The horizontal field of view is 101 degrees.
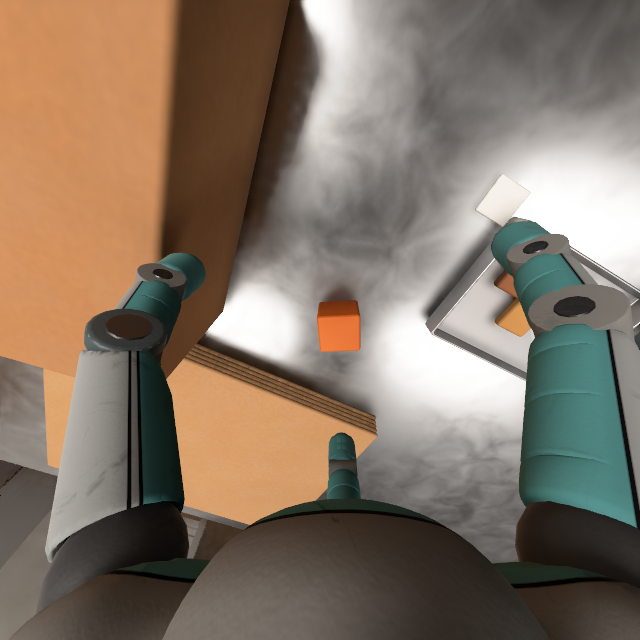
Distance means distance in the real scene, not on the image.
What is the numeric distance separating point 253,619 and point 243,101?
0.251 m

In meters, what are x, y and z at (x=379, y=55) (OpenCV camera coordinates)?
(0.051, -0.225, 0.221)

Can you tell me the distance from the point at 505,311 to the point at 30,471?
1.844m

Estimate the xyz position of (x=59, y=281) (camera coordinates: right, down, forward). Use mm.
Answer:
(-162, -24, 162)

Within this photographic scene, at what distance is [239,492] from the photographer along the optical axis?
0.492 m

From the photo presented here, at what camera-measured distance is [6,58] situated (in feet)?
0.365

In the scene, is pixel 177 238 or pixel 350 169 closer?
pixel 177 238

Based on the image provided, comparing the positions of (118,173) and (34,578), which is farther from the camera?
(34,578)

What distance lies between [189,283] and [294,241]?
187 millimetres

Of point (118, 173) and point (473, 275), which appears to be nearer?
point (118, 173)

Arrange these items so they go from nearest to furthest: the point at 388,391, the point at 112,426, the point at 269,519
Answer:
the point at 269,519
the point at 112,426
the point at 388,391

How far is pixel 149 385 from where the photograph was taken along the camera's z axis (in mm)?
73

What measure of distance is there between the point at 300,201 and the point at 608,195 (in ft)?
1.023

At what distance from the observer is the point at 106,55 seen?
109mm

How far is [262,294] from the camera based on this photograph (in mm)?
334

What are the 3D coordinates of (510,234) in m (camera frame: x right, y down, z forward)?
(0.089, -0.040, 0.121)

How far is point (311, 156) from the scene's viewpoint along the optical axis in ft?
0.848

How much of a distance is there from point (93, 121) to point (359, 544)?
184mm

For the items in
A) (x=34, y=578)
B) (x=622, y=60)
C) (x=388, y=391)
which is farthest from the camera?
(x=34, y=578)

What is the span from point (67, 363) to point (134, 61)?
199 millimetres

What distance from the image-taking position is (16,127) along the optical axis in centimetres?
12.3

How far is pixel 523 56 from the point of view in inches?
8.51

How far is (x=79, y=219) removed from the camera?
14.3cm
